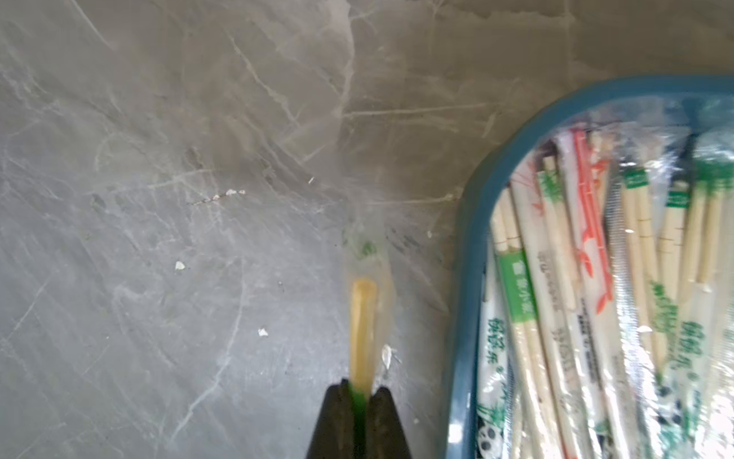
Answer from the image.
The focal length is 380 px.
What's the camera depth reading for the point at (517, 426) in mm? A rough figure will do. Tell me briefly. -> Looks like 179 mm.
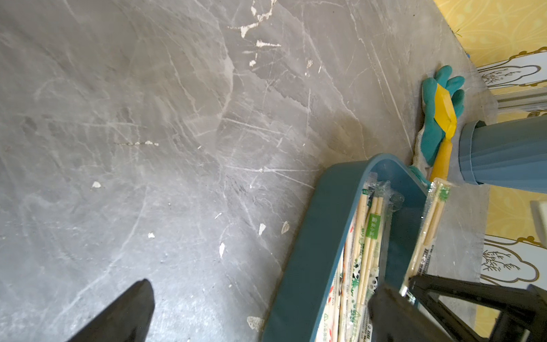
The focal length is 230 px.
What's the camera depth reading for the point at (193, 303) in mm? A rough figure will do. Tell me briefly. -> Looks like 184 mm.
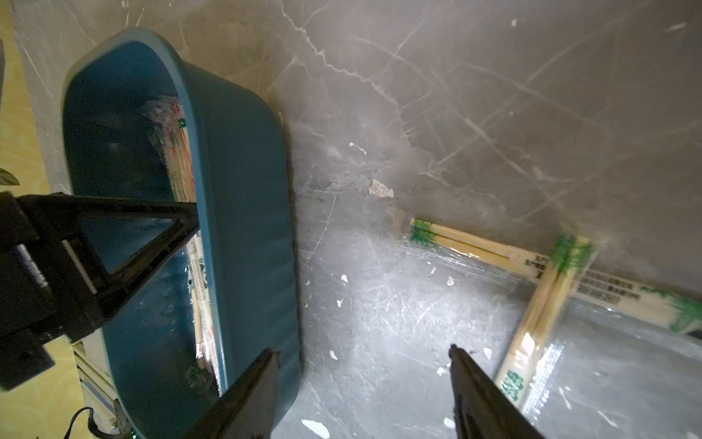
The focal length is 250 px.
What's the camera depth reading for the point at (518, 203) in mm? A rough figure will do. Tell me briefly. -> Looks like 108 mm.
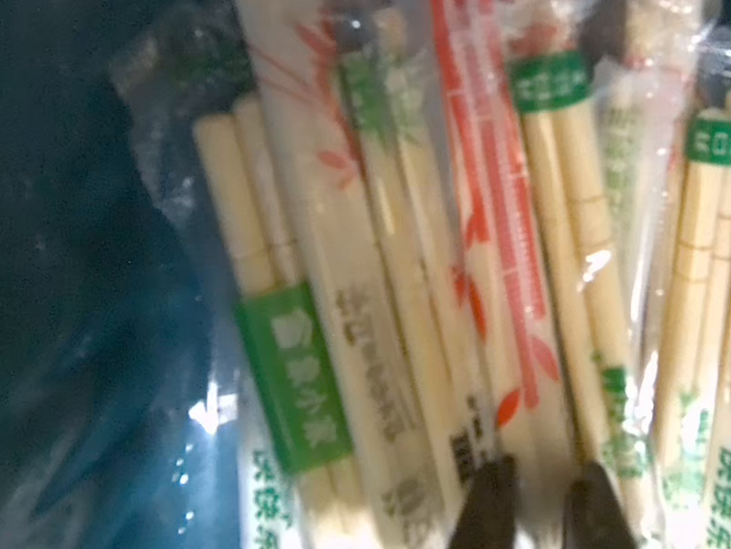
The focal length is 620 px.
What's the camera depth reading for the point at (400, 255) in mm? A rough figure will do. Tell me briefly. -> Looks like 89 mm.
